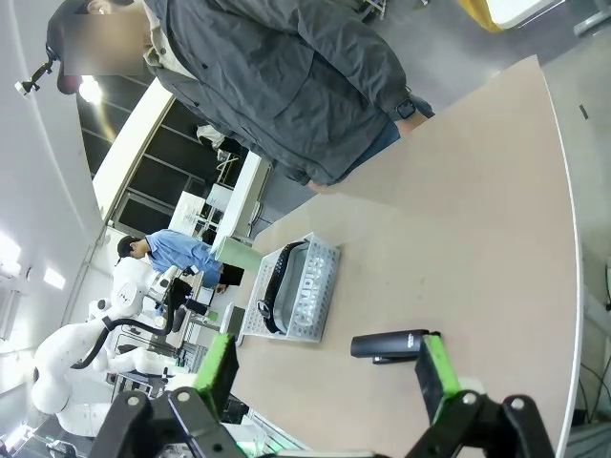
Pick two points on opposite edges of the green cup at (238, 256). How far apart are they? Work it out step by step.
Physical span ≈ 7.7 cm
Edge pixels: (235, 266), (242, 243)
Apparent span = sqrt((242 - 235)^2 + (266 - 243)^2) = 24 px
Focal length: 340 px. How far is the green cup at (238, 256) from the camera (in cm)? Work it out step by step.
Depth = focal length * physical span / apparent span = 340 * 7.7 / 24 = 109.1 cm
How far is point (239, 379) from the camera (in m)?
0.938
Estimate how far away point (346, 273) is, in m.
0.651
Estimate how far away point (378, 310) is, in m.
0.517
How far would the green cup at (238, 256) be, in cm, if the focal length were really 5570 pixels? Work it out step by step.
Depth = focal length * physical span / apparent span = 5570 * 7.7 / 24 = 1787.0 cm
